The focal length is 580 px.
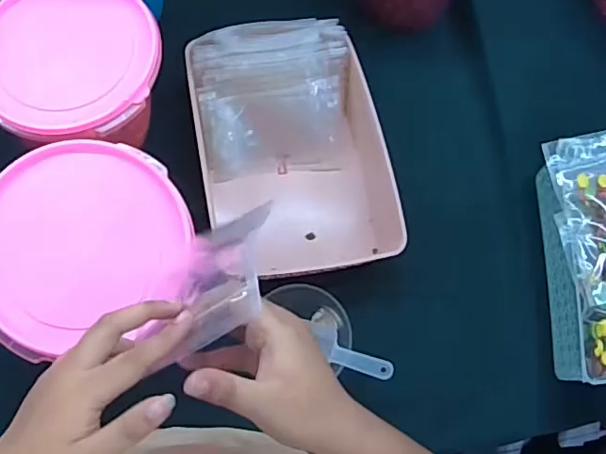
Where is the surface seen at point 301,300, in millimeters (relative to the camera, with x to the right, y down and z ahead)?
(1, 88, 701)

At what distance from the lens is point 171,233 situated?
1.677ft

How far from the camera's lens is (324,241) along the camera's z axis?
0.741 metres

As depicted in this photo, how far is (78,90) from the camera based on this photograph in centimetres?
55.3

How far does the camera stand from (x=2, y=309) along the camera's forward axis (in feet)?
1.532

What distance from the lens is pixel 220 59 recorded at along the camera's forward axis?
2.306 feet

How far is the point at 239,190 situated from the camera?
734mm

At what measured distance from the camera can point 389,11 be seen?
859 millimetres

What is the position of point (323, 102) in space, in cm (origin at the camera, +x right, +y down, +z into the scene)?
(3.0, -15.9, 74.3)

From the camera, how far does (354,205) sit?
77.9 cm

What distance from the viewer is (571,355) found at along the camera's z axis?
0.691m
